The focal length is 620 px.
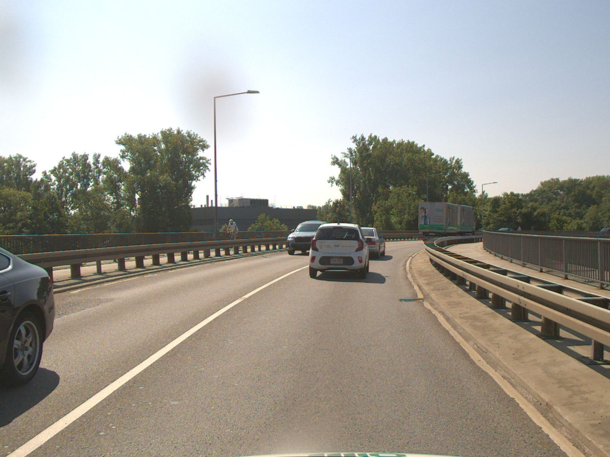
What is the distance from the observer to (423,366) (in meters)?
6.51

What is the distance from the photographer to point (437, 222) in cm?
5527

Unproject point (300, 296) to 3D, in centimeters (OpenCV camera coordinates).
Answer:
(-10, 129, 1229)

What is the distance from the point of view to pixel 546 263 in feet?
55.0

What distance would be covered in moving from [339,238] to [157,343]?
31.1 feet

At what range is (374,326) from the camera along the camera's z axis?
28.8ft

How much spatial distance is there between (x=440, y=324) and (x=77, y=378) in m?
5.06

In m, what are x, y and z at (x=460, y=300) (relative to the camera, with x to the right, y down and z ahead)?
(2.78, 1.24, 10.95)

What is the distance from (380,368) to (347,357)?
2.17 feet

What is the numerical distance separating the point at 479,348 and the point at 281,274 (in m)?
10.5

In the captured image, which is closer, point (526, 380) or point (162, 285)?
point (526, 380)

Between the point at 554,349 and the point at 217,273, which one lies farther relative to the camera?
the point at 217,273

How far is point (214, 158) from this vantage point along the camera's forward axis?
1398 inches

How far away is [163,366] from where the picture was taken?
20.6ft

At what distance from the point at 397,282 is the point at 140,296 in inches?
258

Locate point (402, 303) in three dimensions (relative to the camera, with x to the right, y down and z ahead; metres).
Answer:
(1.80, 1.33, 11.38)

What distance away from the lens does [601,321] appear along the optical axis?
5.34 meters

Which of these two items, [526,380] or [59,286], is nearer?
[526,380]

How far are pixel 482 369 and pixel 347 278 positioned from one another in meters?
10.5

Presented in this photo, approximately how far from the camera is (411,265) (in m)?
22.1

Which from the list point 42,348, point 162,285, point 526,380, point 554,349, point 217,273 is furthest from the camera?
point 217,273

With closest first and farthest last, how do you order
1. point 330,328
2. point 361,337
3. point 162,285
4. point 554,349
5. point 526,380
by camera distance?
point 526,380 < point 554,349 < point 361,337 < point 330,328 < point 162,285

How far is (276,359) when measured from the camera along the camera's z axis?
661cm
